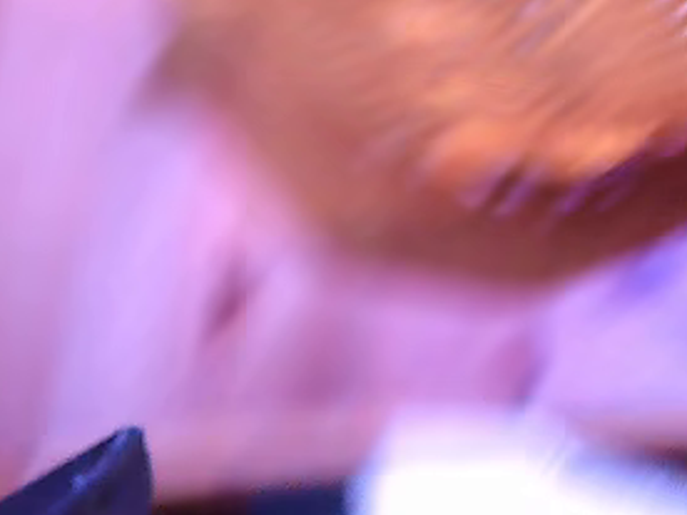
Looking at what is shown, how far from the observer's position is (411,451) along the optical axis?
7.47 inches

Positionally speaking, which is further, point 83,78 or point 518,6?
point 83,78

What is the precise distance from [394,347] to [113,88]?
12.2 centimetres

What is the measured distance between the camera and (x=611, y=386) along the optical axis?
259mm

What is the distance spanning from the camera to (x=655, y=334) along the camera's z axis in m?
0.258

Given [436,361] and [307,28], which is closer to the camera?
[307,28]

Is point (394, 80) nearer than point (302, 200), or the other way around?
point (394, 80)

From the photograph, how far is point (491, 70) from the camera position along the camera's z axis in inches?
8.05

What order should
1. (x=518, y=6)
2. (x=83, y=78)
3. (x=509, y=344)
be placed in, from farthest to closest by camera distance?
(x=83, y=78)
(x=509, y=344)
(x=518, y=6)

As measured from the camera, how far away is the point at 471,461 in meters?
0.189

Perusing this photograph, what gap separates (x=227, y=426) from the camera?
0.298 meters

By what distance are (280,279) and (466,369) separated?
0.058m

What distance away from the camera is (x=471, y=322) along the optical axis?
0.911 feet

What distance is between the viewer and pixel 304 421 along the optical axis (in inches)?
11.40

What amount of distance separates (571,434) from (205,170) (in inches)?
5.00

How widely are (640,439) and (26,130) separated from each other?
205mm

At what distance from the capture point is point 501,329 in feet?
0.898

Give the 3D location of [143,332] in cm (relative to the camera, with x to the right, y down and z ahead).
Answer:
(-5.5, 2.0, 31.5)

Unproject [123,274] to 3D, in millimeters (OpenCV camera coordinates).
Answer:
(-62, 5, 322)

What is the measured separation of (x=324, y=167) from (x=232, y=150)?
0.097 feet

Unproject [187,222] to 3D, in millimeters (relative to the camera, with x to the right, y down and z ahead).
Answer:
(-43, -10, 318)

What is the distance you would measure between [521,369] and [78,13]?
180 mm

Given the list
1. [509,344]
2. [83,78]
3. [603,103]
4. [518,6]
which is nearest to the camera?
[518,6]
